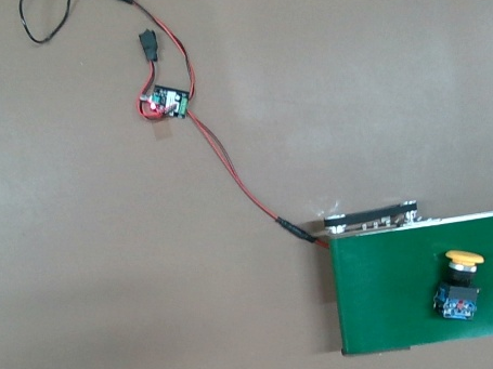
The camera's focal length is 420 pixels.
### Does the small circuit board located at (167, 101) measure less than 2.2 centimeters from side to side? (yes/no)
no

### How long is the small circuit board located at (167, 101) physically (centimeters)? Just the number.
5

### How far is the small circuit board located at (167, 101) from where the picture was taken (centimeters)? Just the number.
56

